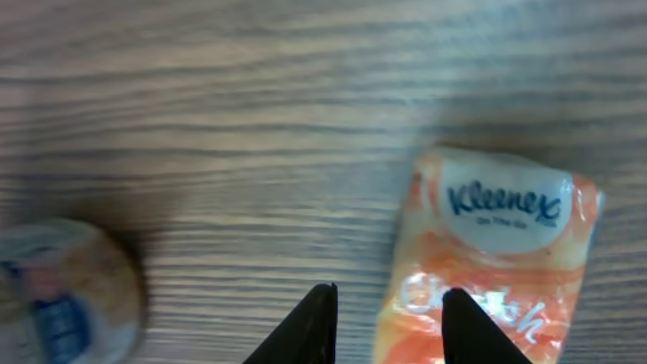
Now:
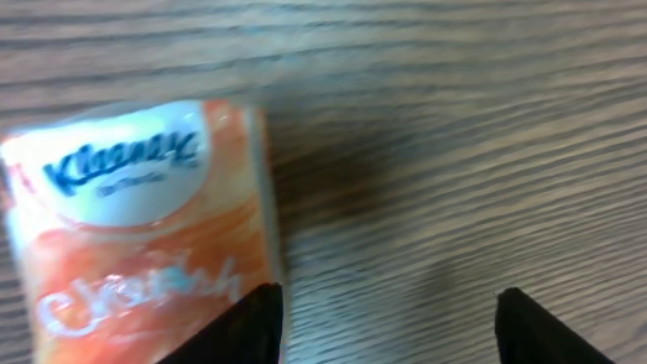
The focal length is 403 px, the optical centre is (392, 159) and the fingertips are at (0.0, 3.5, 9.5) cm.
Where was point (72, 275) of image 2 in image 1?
[431, 270]
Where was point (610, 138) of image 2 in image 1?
out of view
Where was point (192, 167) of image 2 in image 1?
[549, 226]
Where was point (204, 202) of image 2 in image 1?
[546, 256]
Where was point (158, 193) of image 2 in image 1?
[517, 237]
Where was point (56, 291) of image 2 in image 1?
[419, 277]
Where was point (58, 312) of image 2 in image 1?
[411, 290]
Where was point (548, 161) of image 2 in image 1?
out of view
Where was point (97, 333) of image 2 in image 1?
[424, 315]
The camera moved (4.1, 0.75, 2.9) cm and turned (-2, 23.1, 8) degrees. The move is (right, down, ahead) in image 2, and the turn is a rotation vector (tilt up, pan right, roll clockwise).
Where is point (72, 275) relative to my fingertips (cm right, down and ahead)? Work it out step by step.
In image 1: (431, 270)
Lens distortion: small
With the camera's turn undone = (431, 270) rotated by (2, -23.1, -8) degrees = (280, 264)
Disparity in x = 280 - 72 = 208 px
Pixels from centre = 280 - 392 = -112 px
Depth = (focal length · move right - pixels from centre · move ahead) / disparity = (403 · 4.1 - (-112) · 2.9) / 208 = (1652.3 - (-324.8)) / 208 = 1977.1 / 208 = 9.5 cm
Right of the camera ≈ -7.7 cm
Down from the camera ≈ 2.8 cm
From the fingertips = (right, down, depth) - fingertips = (-7.7, 2.8, 9.5) - (0.0, 3.5, 9.5) = (-7.7, -0.7, 0.0) cm
Between the fingers? no
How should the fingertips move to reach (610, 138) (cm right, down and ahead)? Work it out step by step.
In image 1: out of view, so can't triangulate
Estimated depth ≈ 14.3 cm
Right of the camera = (x - centre x) · depth / focal length = (610 - 392) · 14.3 / 403 = 7.7 cm
Down from the camera = (y - centre y) · depth / focal length = (138 - 159) · 14.3 / 403 = -0.7 cm
From the fingertips = (right, down, depth) - fingertips = (7.7, -0.7, 14.3) - (0.0, 3.5, 9.5) = (7.7, -4.2, 4.8) cm
Between the fingers? no
